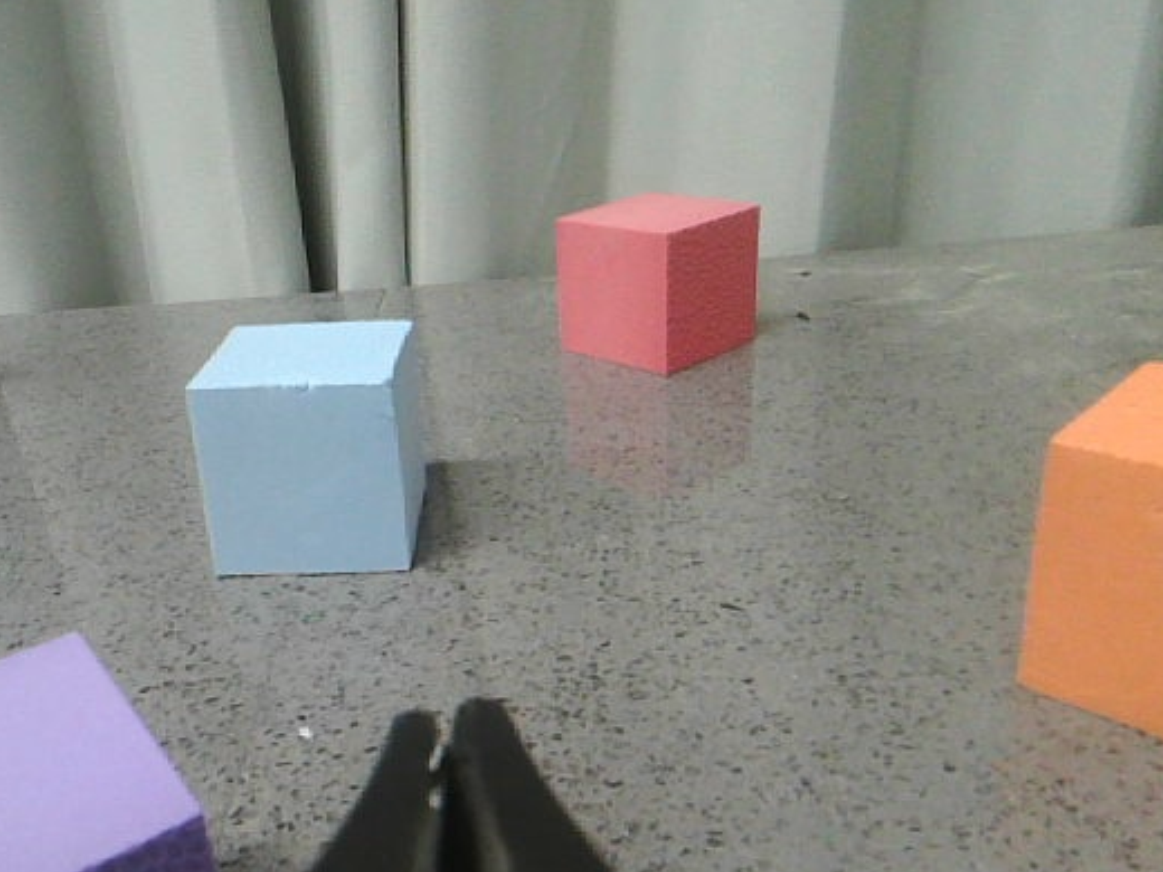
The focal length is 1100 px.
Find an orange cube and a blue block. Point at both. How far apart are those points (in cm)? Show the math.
Orange cube: at (1097, 602), depth ≈ 23.6 cm
Blue block: at (303, 408), depth ≈ 30.9 cm
Offset across the image ≈ 18.4 cm
Depth offset = 30.9 - 23.6 = 7.3 cm
Total distance = sqrt(offset across the image^2 + depth offset^2) = sqrt(18.4^2 + 7.3^2) = 19.8 cm
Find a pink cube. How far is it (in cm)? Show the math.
Position in the image: (656, 267)
Opposite edges: (560, 285), (754, 285)
Apparent span = 754 - 560 = 194 px
Actual span ≈ 8.3 cm
Depth = focal length * actual span / apparent span = 1100 * 8.3 / 194 = 47.1 cm
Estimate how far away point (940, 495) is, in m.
0.344
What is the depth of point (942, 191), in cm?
63.0
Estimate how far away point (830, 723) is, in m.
0.250
